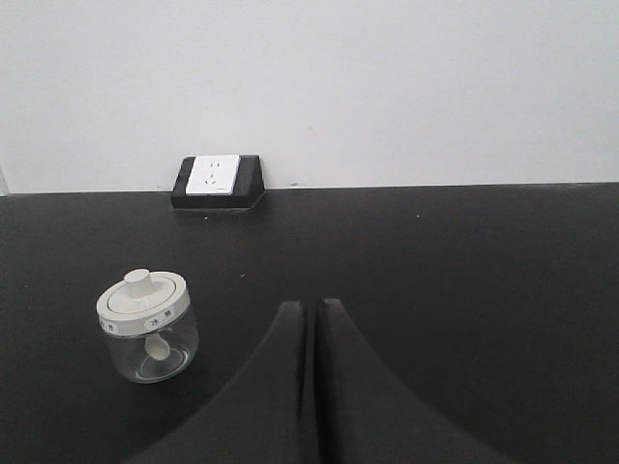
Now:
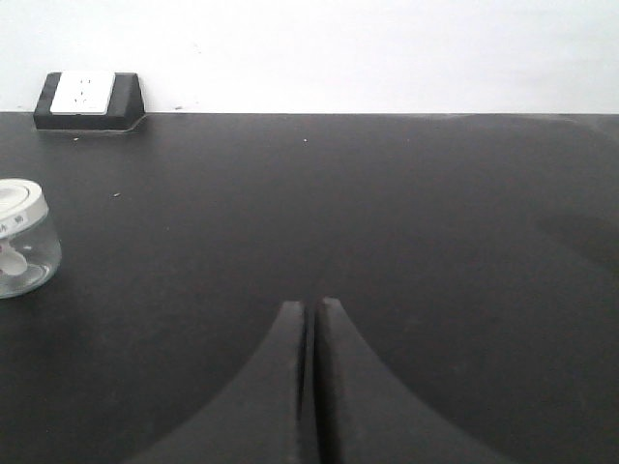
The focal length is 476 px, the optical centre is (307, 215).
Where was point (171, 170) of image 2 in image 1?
[290, 250]
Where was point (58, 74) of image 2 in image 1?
[192, 159]
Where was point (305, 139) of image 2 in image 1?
[418, 215]
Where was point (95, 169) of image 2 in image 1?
[223, 248]
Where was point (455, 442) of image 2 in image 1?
on the gripper
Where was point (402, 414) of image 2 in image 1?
on the gripper
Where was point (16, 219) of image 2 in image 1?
[166, 314]
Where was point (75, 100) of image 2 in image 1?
[206, 182]
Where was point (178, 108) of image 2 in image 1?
[294, 185]
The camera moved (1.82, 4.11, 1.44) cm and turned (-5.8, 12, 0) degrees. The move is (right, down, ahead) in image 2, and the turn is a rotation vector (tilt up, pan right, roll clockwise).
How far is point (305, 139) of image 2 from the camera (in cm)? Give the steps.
In image 1: (418, 215)
Lens distortion: small
Corrected for the turn = (418, 215) rotated by (5.8, -12, 0) degrees = (317, 167)
Disparity in y = 167 − 139 = 28 px
Pixels from centre = 167 − 215 = -48 px
Depth = (focal length × move down − pixels from centre × move ahead) ÷ disparity = (476 × 4.11 − (-48) × 1.44) ÷ 28 = (1956.36 − (-69.12)) ÷ 28 = 2025.48 ÷ 28 = 72.3 cm
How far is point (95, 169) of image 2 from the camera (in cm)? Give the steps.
In image 1: (223, 248)
Lens distortion: small
Corrected for the turn = (223, 248) rotated by (5.8, -12, 0) degrees = (115, 200)
Disparity in y = 200 − 169 = 31 px
Pixels from centre = 200 − 215 = -15 px
Depth = (focal length × move down − pixels from centre × move ahead) ÷ disparity = (476 × 4.11 − (-15) × 1.44) ÷ 31 = (1956.36 − (-21.6)) ÷ 31 = 1977.96 ÷ 31 = 63.8 cm
